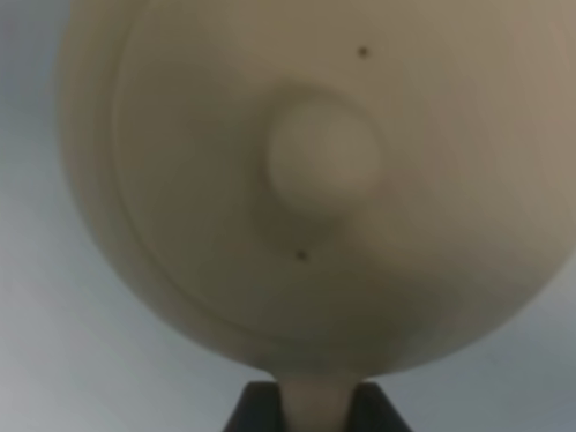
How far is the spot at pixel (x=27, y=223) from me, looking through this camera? 193 mm
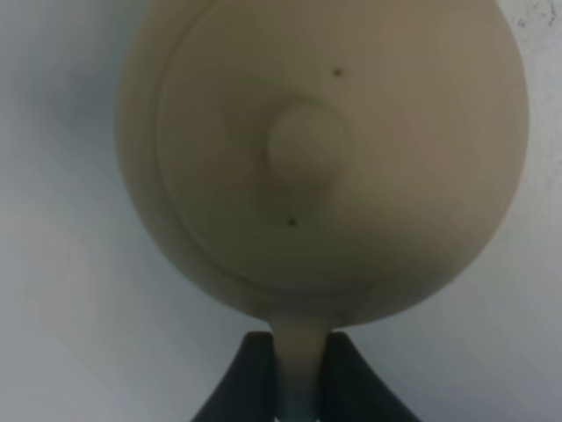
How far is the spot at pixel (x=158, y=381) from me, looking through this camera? 238 mm
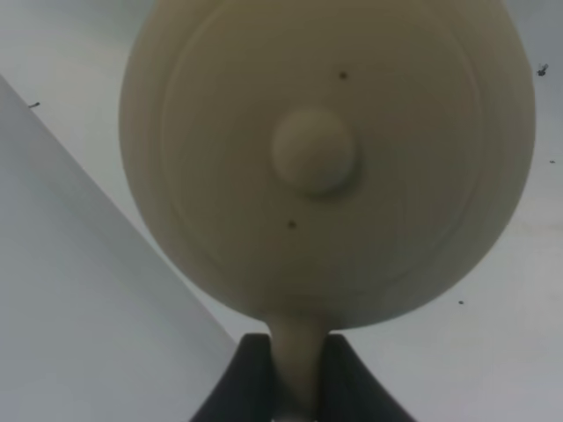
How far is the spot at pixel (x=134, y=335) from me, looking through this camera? 363 mm
